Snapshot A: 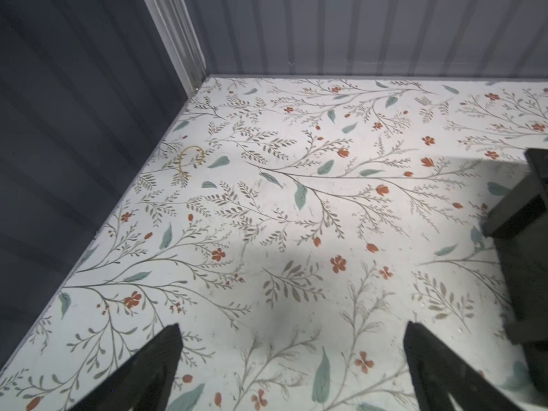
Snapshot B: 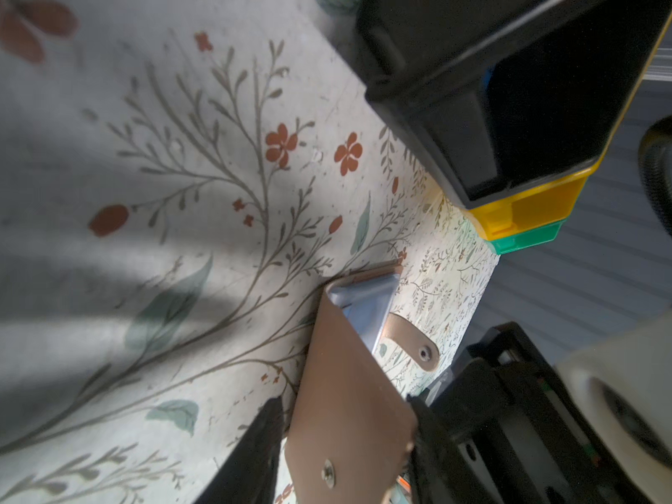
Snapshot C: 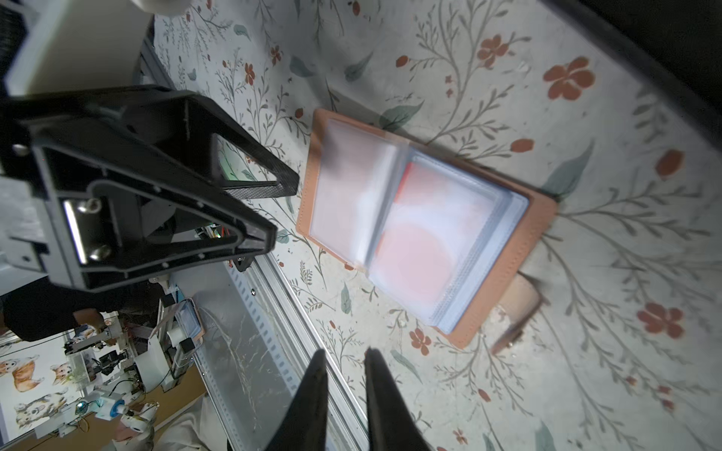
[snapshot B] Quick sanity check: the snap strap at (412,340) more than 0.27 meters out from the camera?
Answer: no
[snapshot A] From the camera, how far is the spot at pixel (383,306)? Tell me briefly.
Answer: Roughly 0.201 meters.
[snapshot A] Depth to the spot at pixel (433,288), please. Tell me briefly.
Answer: Approximately 0.201 meters.
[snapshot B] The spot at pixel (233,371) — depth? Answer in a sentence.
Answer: It's 0.116 meters away.
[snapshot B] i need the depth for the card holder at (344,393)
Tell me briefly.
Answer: 0.113 meters from the camera.
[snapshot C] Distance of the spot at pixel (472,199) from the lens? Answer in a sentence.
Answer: The depth is 0.137 meters.
